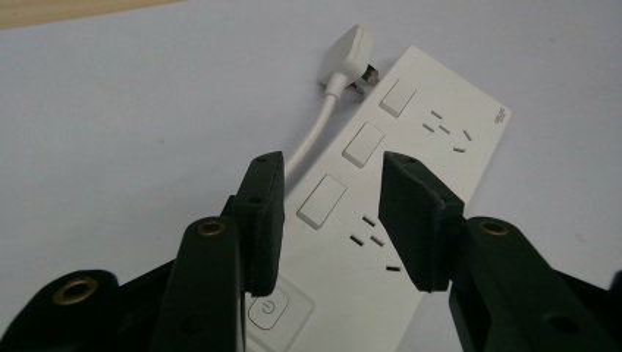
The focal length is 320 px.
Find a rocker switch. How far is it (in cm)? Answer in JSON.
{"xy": [320, 201], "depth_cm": 16.9}
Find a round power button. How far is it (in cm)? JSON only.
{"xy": [270, 308], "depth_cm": 14.3}
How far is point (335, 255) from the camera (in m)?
0.16
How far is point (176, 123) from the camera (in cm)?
20.0
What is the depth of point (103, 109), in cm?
19.5
